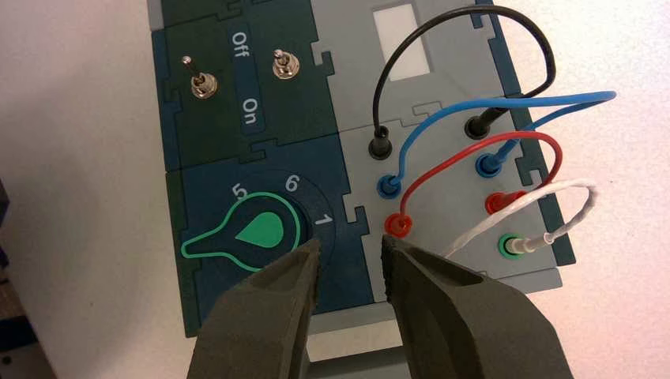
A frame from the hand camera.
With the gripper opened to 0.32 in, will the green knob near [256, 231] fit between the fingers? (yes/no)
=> no
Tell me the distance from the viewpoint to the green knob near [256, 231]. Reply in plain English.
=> Looks like 6.9 in.
